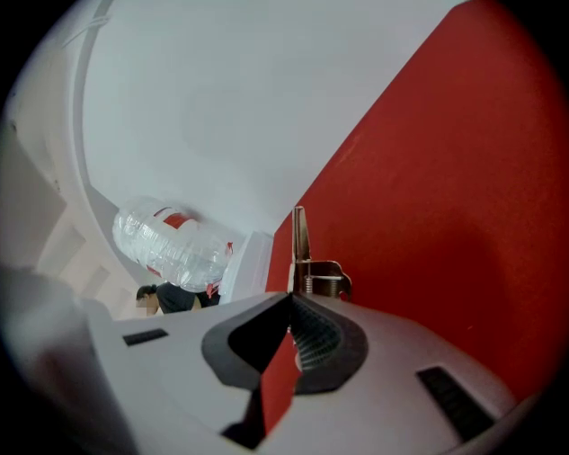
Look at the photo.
Input: What distance separates the surface at (214, 191) from the camera?
Output: 432 millimetres
Input: At what distance from the camera does the surface at (181, 152) appear?
Output: 346 millimetres
Input: So how far away from us is the surface at (247, 150) in this picture?
Output: 346 millimetres
